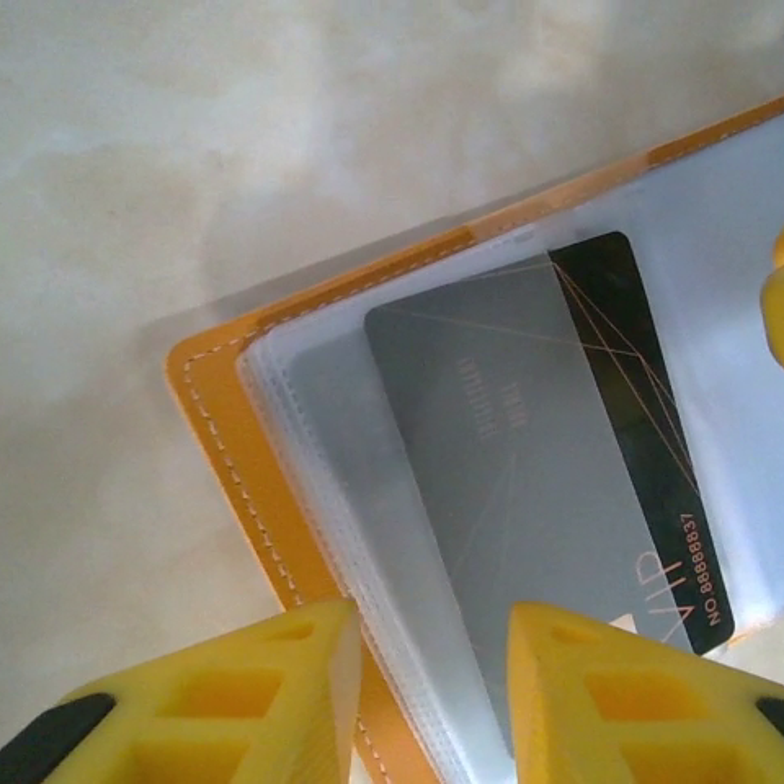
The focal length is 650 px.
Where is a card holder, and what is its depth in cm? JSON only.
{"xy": [314, 428], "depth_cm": 10.7}
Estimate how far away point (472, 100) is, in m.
0.123
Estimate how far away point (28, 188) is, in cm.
10.2
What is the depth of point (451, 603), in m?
0.115
